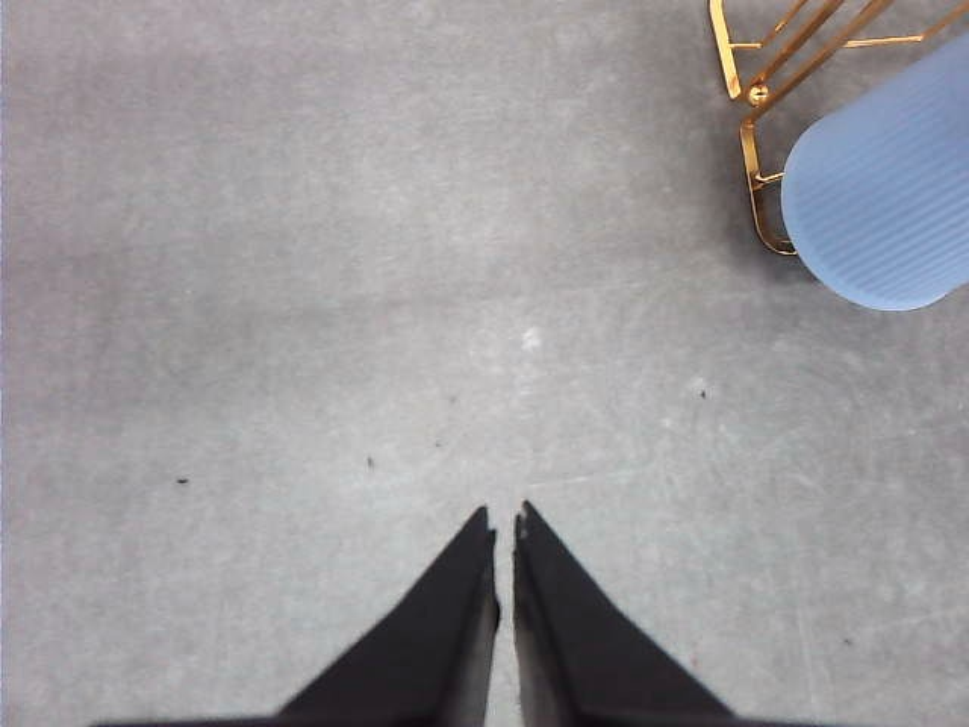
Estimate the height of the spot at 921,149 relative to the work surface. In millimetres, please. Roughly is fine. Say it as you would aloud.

One hundred two millimetres

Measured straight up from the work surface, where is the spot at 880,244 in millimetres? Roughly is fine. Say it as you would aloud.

Seventy-two millimetres

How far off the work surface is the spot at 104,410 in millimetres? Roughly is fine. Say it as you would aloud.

Zero millimetres

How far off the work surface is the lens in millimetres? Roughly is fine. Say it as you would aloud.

Two hundred ninety-one millimetres

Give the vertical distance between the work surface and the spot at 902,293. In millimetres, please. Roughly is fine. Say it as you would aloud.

Fifty-nine millimetres

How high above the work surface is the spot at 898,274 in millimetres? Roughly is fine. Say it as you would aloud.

Sixty-seven millimetres

